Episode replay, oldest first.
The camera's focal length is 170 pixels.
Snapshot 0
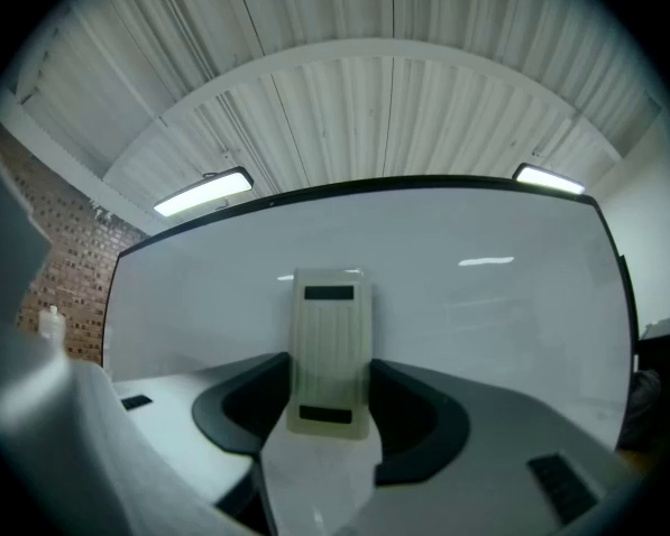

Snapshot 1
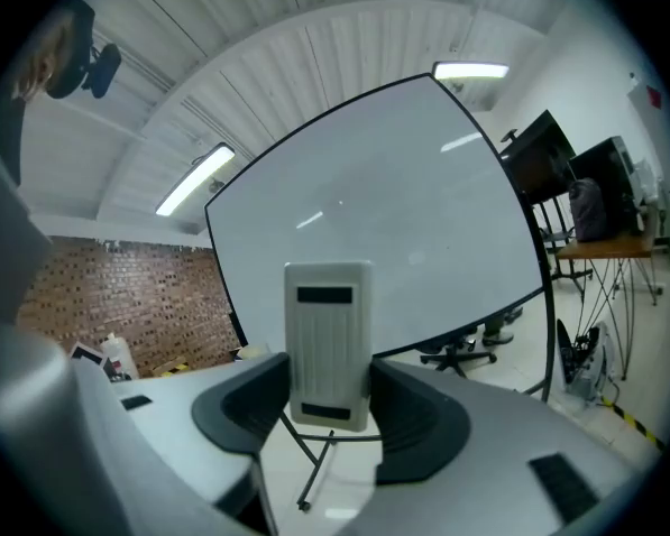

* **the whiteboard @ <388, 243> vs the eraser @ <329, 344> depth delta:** 0.421 metres
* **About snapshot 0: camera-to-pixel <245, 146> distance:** 1.172 metres
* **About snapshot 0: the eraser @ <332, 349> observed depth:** 0.094 metres
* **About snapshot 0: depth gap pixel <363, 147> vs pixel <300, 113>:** 0.301 metres
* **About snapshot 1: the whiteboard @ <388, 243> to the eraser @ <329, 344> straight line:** 0.468 metres
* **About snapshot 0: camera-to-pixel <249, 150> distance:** 1.220 metres
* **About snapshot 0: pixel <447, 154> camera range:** 1.242 metres
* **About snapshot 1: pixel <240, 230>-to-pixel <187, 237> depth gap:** 1.693 metres
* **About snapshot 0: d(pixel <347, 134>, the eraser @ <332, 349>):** 1.545 metres
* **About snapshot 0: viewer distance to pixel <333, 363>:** 0.090 metres
